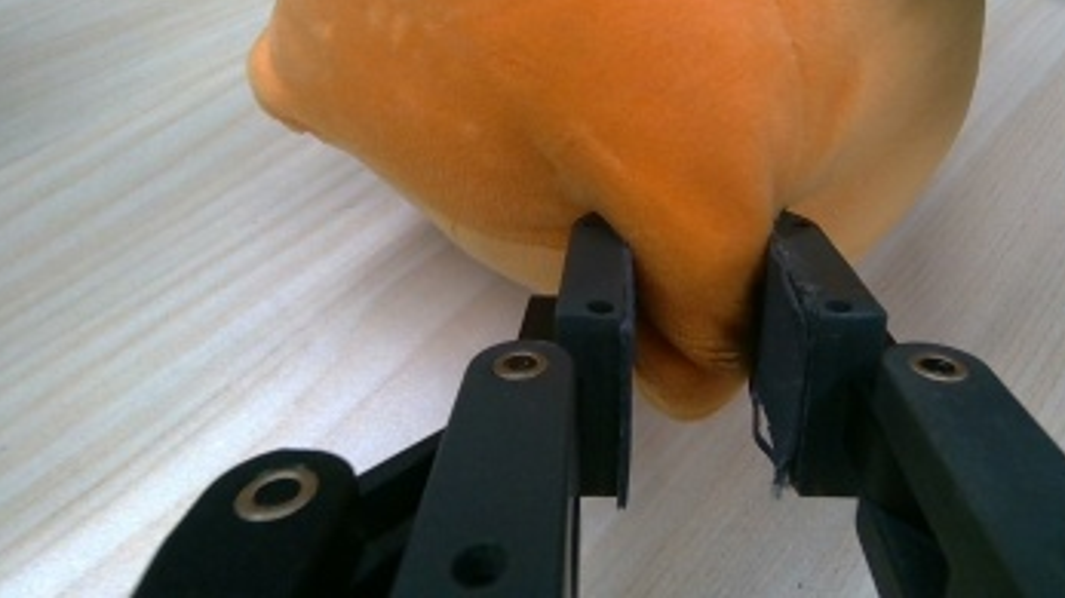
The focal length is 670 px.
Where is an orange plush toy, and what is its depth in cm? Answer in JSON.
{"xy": [658, 44], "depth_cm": 7.7}
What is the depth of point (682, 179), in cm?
8.3
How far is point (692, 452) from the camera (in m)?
0.14
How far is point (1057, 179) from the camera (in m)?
0.19
